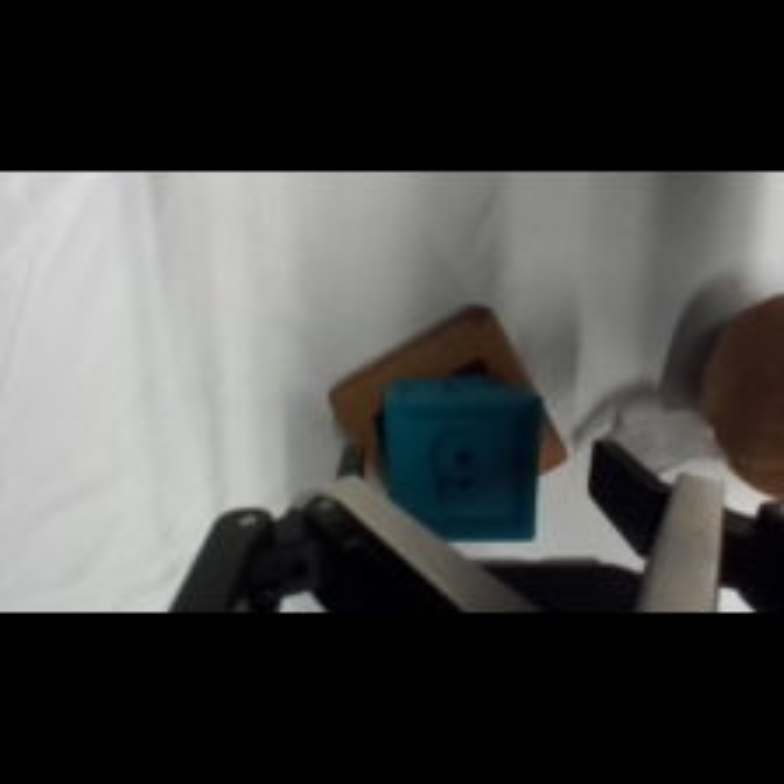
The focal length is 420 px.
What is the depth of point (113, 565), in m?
0.258
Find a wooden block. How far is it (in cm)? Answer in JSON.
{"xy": [470, 341], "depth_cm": 19.5}
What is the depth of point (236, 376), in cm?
23.6
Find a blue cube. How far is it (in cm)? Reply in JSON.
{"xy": [460, 449], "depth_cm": 16.7}
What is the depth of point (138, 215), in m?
0.221
